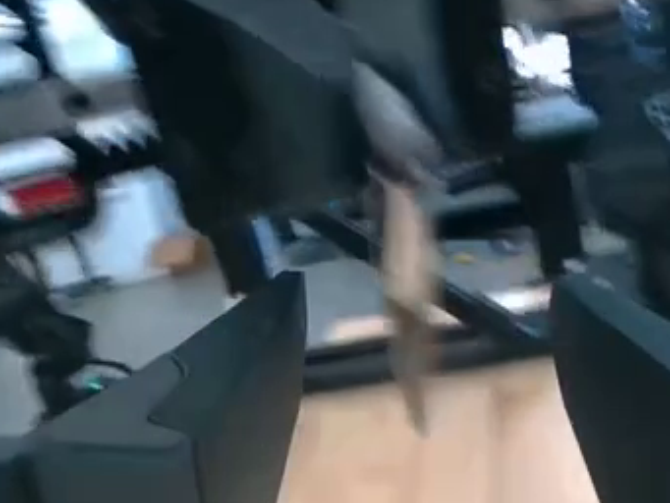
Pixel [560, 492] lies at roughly 14 inches from the camera.
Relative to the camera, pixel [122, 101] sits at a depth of 6 inches.
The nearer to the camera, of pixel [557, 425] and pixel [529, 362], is pixel [557, 425].
